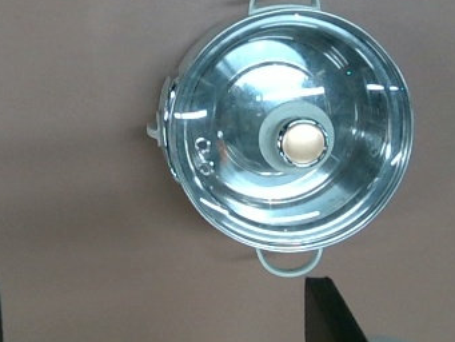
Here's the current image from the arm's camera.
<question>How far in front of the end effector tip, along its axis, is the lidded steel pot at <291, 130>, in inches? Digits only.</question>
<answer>11.6</answer>
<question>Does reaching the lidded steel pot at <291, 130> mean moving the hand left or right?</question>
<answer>right</answer>
